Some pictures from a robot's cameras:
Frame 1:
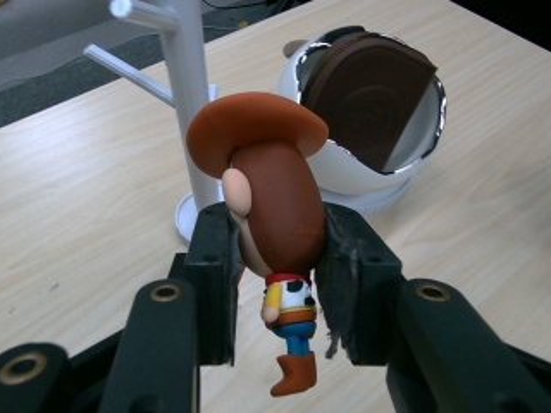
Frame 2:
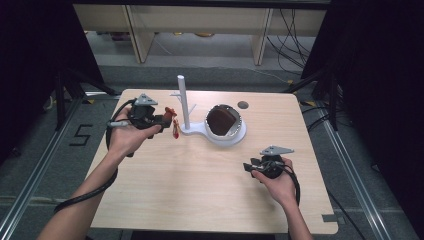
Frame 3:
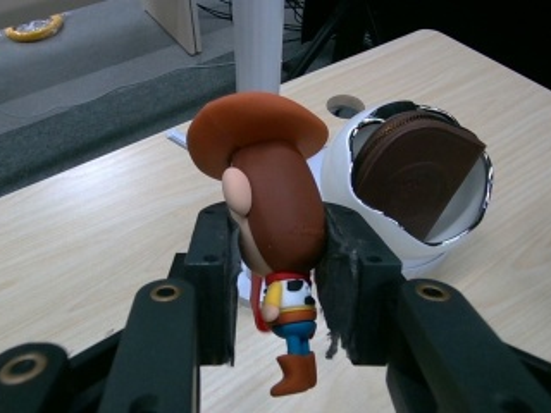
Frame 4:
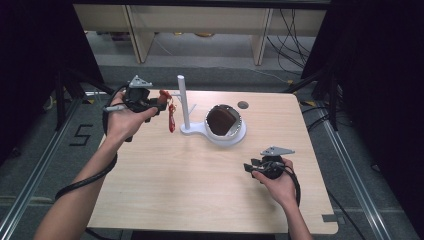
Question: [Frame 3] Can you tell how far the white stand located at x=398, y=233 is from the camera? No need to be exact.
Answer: 279 mm

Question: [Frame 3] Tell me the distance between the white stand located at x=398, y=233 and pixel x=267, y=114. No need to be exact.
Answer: 211 mm

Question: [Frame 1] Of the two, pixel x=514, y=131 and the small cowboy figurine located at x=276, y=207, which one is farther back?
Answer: pixel x=514, y=131

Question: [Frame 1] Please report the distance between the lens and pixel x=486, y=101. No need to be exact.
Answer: 428 mm

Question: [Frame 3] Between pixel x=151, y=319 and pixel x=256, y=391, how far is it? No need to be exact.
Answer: 250 mm

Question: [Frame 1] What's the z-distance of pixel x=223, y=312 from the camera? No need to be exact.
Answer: 77 mm

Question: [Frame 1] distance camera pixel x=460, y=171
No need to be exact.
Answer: 370 mm

